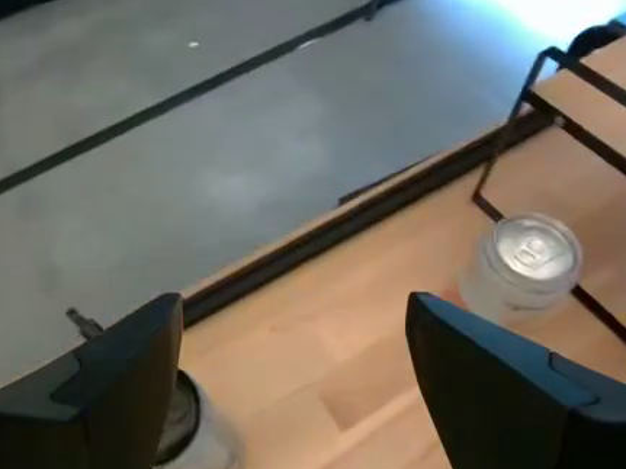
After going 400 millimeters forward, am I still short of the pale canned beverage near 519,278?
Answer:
No
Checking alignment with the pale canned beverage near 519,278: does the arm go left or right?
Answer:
Right
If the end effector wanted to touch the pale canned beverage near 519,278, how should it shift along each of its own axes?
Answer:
168 millimeters to the right, then 79 millimeters down, then 182 millimeters forward
